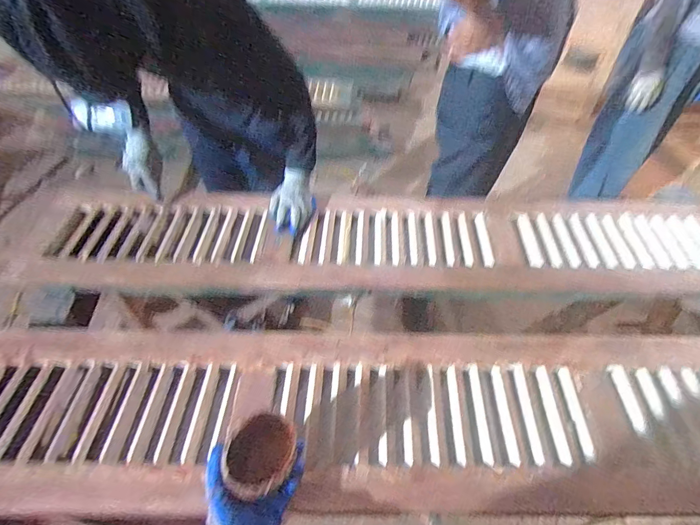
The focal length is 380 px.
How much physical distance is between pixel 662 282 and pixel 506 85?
0.558m

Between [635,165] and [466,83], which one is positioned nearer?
[466,83]

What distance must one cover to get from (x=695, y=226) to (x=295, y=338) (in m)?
0.969

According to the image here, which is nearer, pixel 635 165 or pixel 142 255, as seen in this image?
pixel 142 255

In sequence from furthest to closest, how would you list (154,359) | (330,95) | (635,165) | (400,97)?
1. (400,97)
2. (330,95)
3. (635,165)
4. (154,359)

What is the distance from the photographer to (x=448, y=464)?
1.906 ft

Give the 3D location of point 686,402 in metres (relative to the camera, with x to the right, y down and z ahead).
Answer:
(0.574, 0.238, 0.616)

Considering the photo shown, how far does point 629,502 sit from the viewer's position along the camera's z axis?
1.785ft

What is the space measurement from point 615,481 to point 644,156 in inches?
53.86

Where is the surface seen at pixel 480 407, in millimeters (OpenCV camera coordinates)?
(220, 240, 632)

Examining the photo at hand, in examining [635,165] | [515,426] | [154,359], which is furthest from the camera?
[635,165]

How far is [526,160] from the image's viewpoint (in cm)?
214.5

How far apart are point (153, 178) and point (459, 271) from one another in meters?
0.738

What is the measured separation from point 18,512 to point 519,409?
74.5 cm

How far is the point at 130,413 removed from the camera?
651 millimetres

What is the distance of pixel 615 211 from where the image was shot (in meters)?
0.904

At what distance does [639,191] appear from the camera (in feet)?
5.532

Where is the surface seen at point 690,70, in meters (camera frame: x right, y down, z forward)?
(1.154, -0.651, 1.179)

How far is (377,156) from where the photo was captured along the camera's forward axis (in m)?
2.139

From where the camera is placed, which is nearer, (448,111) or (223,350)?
(223,350)

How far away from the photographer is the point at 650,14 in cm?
115.0

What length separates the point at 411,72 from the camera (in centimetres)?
246.2

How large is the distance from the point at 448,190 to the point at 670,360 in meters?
0.651
